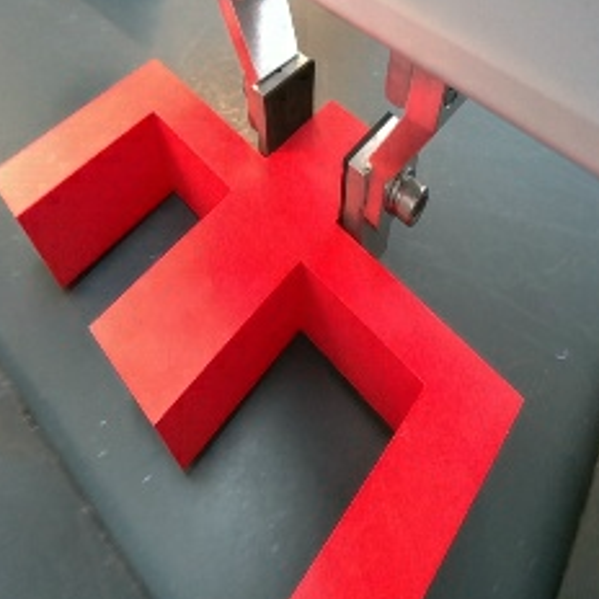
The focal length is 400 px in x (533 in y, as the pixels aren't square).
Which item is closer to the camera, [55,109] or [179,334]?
[179,334]

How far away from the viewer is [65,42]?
0.690 ft

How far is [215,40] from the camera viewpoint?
0.689 ft

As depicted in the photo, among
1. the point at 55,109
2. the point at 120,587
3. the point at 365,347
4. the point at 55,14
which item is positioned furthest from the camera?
the point at 55,14

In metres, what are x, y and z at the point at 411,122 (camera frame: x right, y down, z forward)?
(0.030, -0.036, 0.109)

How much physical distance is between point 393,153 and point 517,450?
0.082m

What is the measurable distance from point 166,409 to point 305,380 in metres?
0.048

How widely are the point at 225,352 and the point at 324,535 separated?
0.050 meters

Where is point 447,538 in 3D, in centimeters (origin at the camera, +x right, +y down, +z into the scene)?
(3.5, 4.2, 9.4)

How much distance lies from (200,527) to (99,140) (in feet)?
0.360

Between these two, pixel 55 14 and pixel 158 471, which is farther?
pixel 55 14

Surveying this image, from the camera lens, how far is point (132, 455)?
0.128 meters

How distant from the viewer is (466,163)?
0.576ft

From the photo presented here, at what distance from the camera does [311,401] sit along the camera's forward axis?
0.441 feet

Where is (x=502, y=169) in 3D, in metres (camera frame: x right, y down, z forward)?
(0.088, -0.042, 0.174)

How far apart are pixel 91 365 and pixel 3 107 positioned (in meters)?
0.121

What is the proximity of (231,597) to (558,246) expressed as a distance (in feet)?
0.502

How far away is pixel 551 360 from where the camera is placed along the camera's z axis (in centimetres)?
14.0

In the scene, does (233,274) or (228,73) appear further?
(228,73)

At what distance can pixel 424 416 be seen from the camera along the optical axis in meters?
0.106

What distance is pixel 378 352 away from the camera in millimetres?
120

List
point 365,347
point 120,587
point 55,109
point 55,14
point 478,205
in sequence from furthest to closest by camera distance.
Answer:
point 55,14, point 55,109, point 478,205, point 365,347, point 120,587

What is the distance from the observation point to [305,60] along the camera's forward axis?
140 mm
